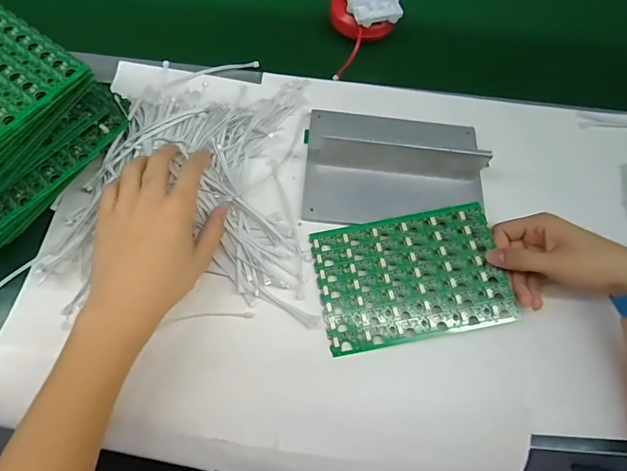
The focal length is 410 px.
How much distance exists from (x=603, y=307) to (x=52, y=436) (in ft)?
1.613

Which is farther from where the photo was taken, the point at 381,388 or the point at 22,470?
the point at 381,388

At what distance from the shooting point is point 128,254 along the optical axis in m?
0.317

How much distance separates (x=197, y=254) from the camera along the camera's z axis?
1.158ft

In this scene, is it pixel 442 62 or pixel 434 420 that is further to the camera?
pixel 442 62

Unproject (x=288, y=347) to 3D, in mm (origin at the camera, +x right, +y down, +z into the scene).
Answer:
(-24, 103, 400)

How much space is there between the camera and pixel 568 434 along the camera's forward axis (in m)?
0.391

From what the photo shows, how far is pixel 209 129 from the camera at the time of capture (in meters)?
0.434

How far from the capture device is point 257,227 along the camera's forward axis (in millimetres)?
425

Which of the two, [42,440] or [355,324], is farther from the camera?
[355,324]

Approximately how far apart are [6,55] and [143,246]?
0.214 meters

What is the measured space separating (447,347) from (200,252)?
245 mm

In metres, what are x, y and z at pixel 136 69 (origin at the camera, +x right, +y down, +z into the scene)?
(-0.221, -0.208, 0.484)

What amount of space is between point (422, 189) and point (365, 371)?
0.195m

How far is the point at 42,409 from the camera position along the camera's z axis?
0.984 feet

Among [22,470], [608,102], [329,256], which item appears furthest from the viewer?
[608,102]

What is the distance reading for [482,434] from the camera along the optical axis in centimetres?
39.1

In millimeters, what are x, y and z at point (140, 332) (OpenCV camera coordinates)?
(-135, 73, 324)

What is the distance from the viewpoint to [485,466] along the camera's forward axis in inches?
15.30

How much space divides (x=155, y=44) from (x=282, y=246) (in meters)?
0.783

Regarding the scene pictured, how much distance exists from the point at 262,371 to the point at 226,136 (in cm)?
24.8

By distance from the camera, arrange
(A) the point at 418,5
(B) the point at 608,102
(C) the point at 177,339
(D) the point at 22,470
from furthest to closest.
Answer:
(A) the point at 418,5, (B) the point at 608,102, (C) the point at 177,339, (D) the point at 22,470

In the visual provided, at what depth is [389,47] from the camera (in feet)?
3.650
